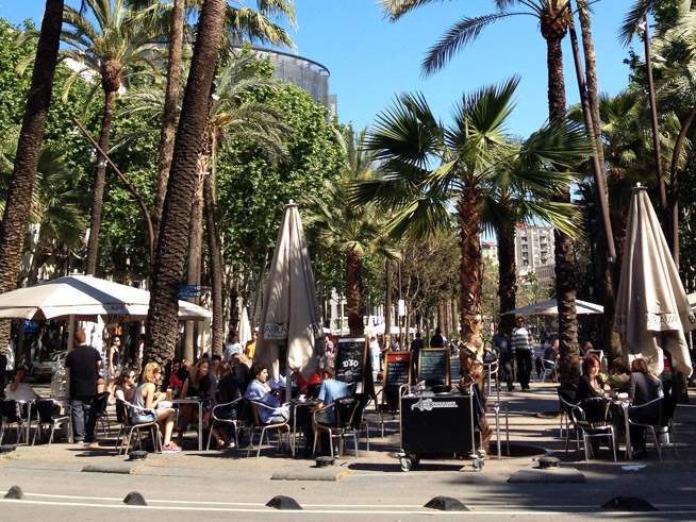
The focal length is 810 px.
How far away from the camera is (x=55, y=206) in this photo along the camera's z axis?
2702 cm

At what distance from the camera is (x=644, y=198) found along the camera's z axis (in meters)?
12.2

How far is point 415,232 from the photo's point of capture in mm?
12734

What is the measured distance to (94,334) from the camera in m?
21.2

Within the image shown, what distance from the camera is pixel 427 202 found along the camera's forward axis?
12.3 metres

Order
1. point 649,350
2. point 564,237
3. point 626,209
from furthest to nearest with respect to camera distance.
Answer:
point 626,209 → point 564,237 → point 649,350

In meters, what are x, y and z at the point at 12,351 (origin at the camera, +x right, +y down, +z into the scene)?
(-16.55, 4.46, 39.94)

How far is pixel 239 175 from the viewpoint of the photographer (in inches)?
1361

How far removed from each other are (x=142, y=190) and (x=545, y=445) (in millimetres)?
25862

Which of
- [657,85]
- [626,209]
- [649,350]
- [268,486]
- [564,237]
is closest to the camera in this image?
[268,486]

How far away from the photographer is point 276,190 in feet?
113

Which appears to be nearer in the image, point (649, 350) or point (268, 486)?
point (268, 486)

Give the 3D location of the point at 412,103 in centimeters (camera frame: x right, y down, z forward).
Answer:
(94, -231, 1187)

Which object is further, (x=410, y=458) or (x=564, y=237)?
(x=564, y=237)

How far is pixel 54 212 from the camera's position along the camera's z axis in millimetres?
26984

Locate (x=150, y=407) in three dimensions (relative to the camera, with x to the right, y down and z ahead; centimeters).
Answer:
(-288, 214, 1182)

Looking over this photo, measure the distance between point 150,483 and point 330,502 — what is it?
102 inches

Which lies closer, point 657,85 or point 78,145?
point 657,85

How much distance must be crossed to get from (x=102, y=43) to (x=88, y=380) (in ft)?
46.6

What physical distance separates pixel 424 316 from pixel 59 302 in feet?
172

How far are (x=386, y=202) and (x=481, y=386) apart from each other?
11.0 ft

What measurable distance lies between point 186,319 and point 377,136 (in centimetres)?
631

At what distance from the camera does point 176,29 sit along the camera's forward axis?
1981cm
